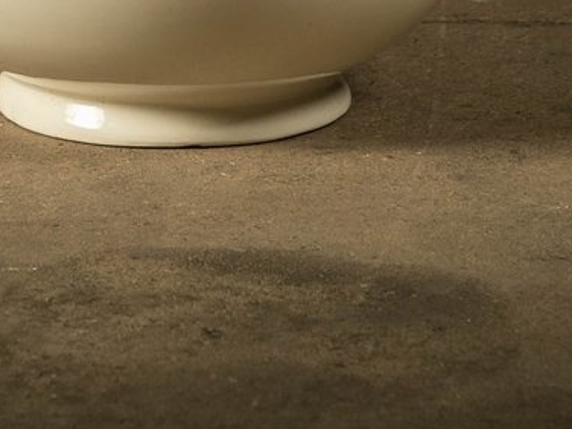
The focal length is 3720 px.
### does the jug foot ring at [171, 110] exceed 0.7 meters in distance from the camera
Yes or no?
Yes

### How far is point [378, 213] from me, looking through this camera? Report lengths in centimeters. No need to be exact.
120

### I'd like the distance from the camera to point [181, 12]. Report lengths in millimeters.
1199

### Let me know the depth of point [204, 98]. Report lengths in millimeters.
1243

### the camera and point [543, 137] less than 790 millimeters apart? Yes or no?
No

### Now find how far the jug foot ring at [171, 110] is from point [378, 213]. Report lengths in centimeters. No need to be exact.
9

